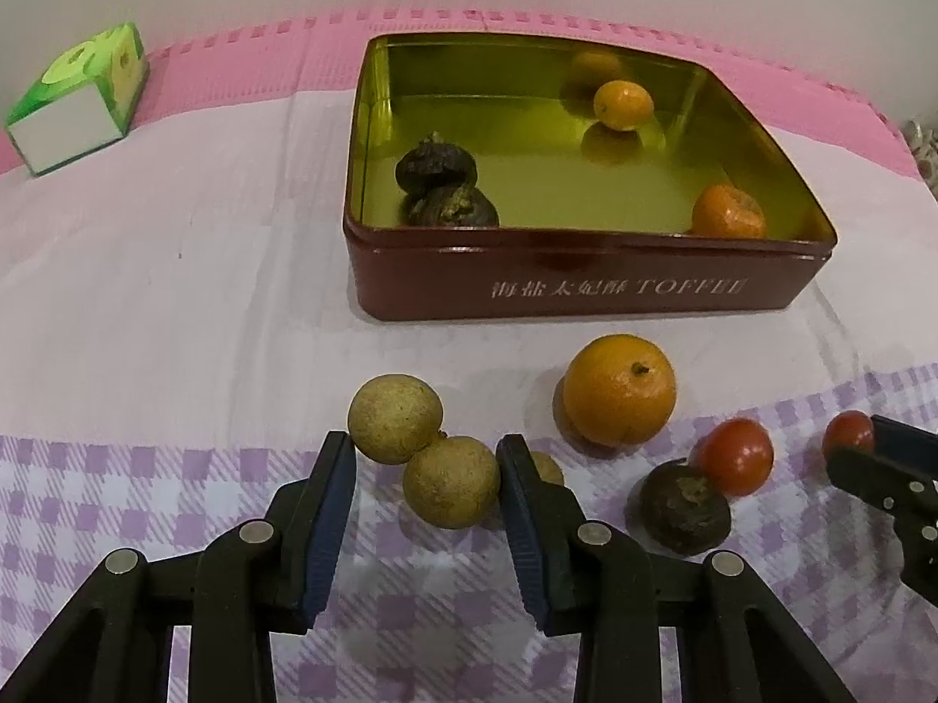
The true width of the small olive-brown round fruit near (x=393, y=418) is 24 millimeters.
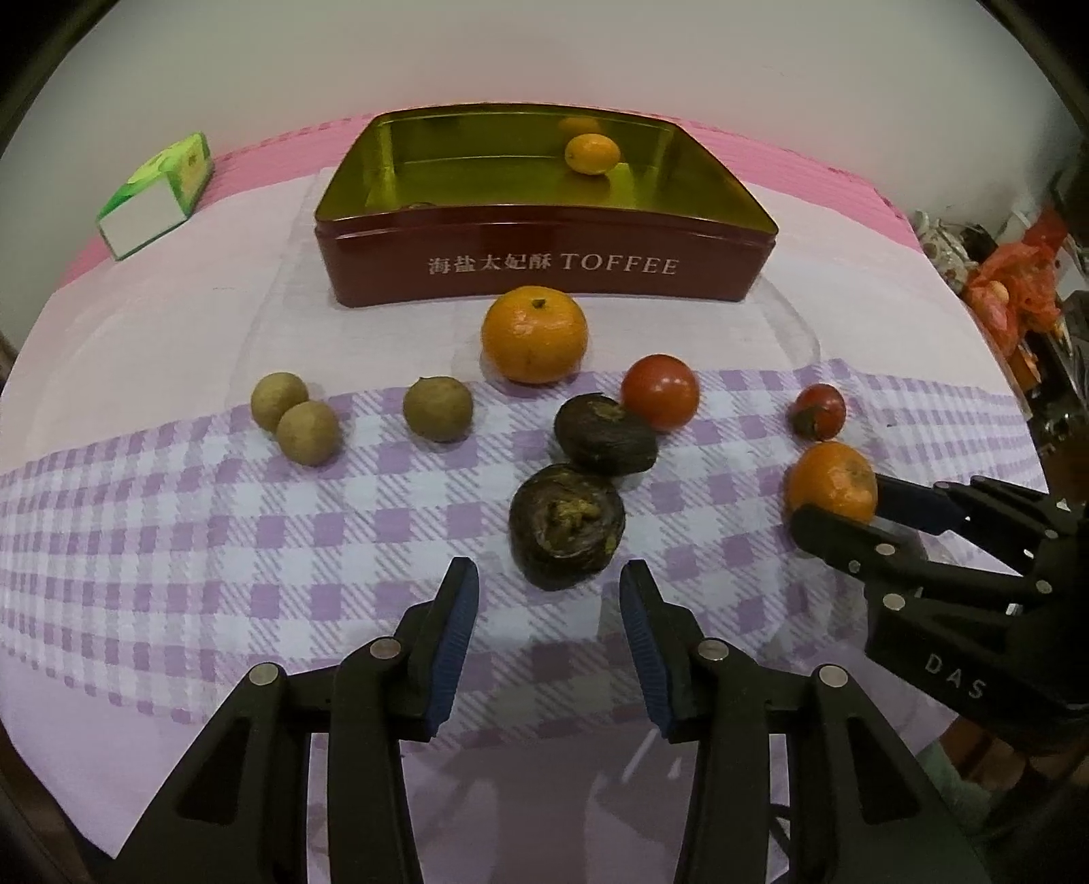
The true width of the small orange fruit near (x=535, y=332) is 40 millimeters.
